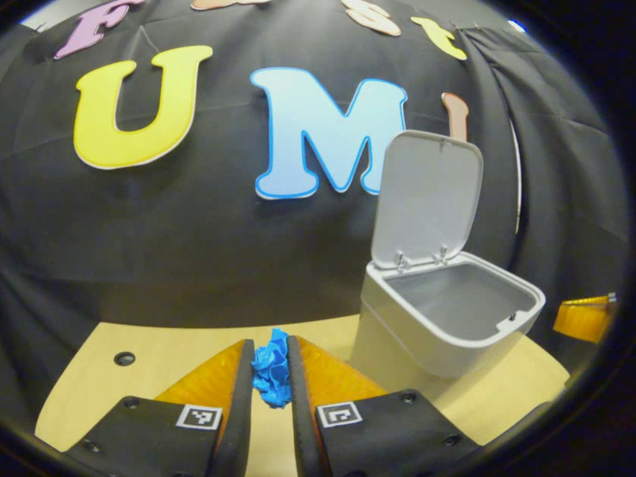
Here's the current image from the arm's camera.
Along the viewing direction, how far away is the spot at pixel column 138, row 173?
362 mm
Distance of the spot at pixel column 271, row 230 from camera < 300 mm? (Y/N)
N
How far apart, point to point, are the spot at pixel column 267, row 162 and the spot at pixel column 138, row 173?
267 mm
depth of the spot at pixel column 161, row 259
430 mm
Distance of the spot at pixel column 74, row 144 from the lens?
278 mm
Not the pixel distance, the real one: how far is the spot at pixel column 161, row 259 from the spot at pixel column 145, row 66?
542 mm
